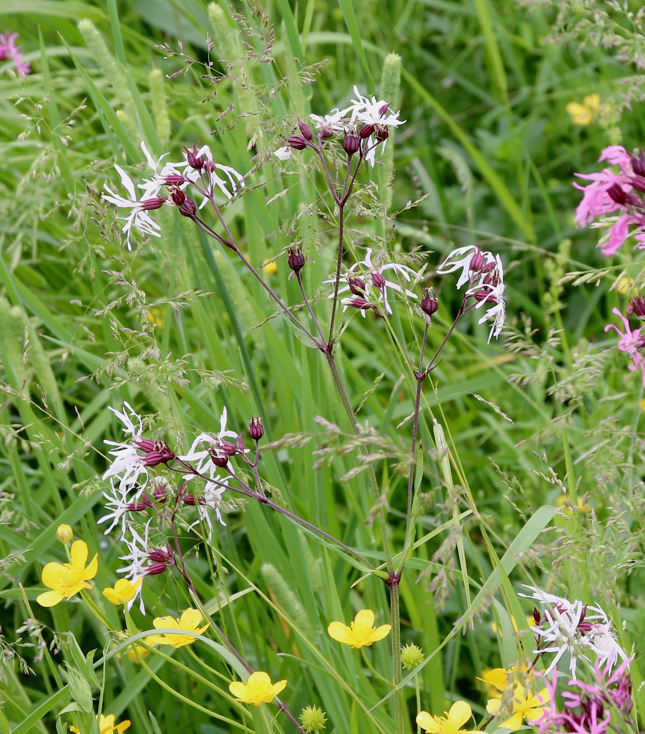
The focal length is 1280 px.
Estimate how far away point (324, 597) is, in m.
0.48
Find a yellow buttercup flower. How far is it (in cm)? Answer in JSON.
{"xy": [67, 576], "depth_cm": 43.2}
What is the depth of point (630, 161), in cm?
36.1
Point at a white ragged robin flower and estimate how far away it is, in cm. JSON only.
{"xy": [574, 631], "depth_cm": 38.8}
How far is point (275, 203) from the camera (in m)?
0.53
